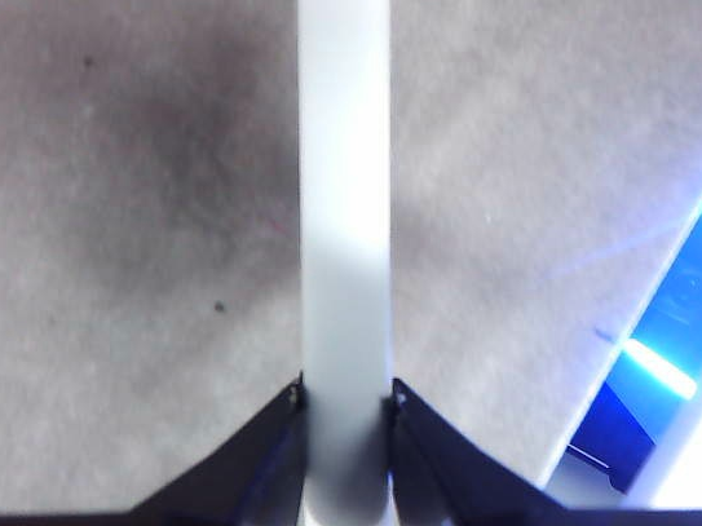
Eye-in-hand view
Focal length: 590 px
Query: Where along the depth axis is the surface at <202, 356>, counting from the camera in cm? Round it. Don't use digits.
Result: twenty-five centimetres
Query: Need the closer of the surface at <445, 451> and the surface at <73, 39> to the camera.
Result: the surface at <445, 451>
Query: How far away does the surface at <160, 151> sit from the point where this was shot in cm? Round it. Don't use digits.
Result: twenty-six centimetres
Query: Is the surface at <327, 296> or the surface at <149, 451> the nearer one?
Result: the surface at <327, 296>
